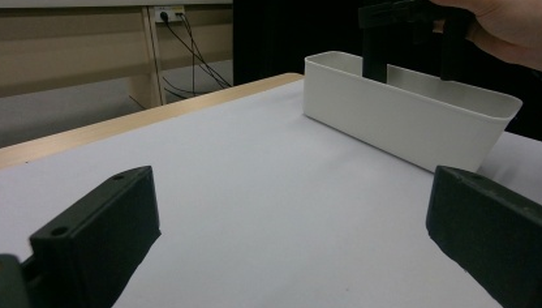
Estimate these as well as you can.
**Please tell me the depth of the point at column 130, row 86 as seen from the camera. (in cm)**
211 cm

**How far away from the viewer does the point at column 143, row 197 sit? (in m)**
0.08 m

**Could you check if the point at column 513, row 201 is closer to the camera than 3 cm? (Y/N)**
N

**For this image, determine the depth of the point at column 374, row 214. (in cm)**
30 cm

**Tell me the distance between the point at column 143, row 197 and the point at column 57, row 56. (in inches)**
64 in

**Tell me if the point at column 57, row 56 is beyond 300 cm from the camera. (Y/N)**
N

